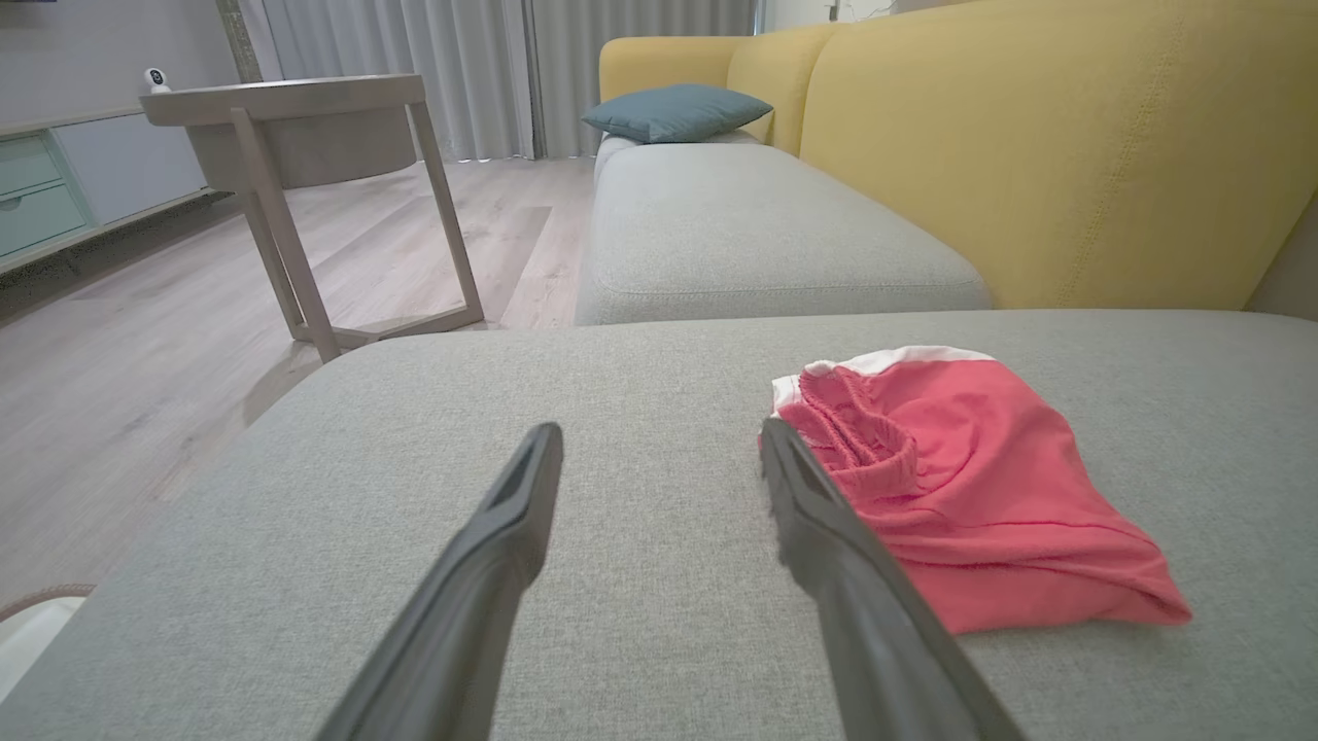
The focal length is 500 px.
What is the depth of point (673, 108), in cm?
158.6
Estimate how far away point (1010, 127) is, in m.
0.668
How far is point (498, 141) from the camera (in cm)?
338.4
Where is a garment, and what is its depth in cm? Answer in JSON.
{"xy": [940, 444], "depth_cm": 24.8}
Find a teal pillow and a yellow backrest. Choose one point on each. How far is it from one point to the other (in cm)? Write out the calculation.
Teal pillow: pixel (670, 114), depth ≈ 155.5 cm
Yellow backrest: pixel (1082, 135), depth ≈ 56.1 cm
Gap across the image ≈ 72.7 cm
Depth gap = 155.5 - 56.1 = 99.4 cm
Distance = sqrt(gap across the image^2 + depth gap^2) = sqrt(72.7^2 + 99.4^2) = 123.1 cm
